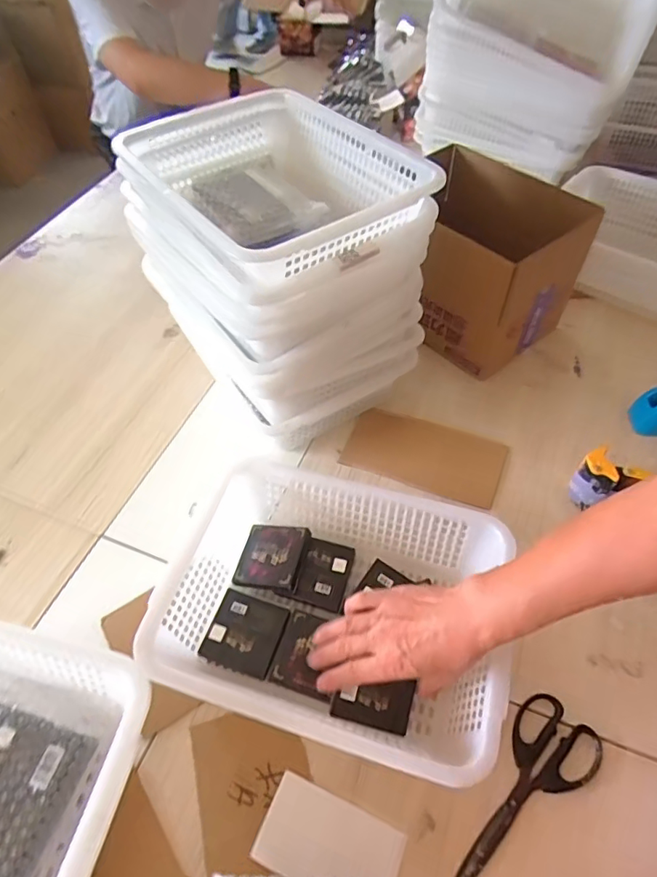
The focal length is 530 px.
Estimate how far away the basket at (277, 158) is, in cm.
63.4
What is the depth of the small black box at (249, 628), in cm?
60.0
